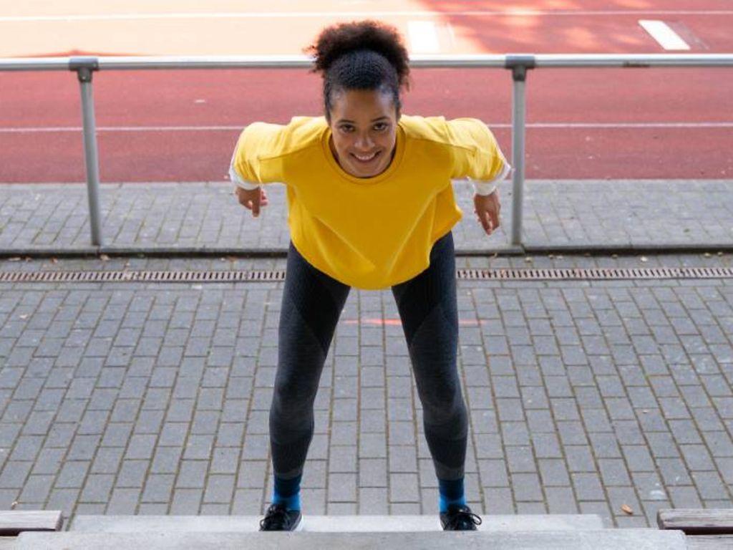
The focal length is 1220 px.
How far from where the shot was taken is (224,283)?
7.36 metres

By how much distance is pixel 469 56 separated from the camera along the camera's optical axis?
24.4ft

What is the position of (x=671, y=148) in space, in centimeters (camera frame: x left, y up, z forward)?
(-271, 112, 1087)

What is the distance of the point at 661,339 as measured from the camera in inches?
255

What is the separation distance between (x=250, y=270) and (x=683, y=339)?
2652 millimetres

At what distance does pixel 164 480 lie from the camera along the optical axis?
5.19 meters

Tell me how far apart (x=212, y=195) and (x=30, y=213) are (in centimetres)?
130

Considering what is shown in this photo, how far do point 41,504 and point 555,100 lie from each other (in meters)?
8.87

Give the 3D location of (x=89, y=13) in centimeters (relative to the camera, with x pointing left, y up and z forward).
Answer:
(407, 385, 1800)

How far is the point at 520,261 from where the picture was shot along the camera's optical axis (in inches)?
302

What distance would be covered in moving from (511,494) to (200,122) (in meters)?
7.63

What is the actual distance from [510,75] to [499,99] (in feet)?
4.78

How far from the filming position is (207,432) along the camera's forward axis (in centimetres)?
559

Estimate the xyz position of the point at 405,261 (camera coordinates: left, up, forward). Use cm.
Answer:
(-12, 4, 375)

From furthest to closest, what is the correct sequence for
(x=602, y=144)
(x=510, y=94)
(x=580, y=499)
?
(x=510, y=94) → (x=602, y=144) → (x=580, y=499)

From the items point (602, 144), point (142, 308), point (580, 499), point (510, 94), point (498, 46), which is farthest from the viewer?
point (498, 46)

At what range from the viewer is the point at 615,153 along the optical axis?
10695mm

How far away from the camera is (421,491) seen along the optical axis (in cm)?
508

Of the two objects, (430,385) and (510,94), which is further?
(510,94)

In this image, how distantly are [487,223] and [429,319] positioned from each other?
0.41m

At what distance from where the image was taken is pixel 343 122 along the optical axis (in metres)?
3.40

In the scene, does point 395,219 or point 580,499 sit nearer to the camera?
point 395,219

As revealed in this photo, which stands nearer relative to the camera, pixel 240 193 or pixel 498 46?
pixel 240 193
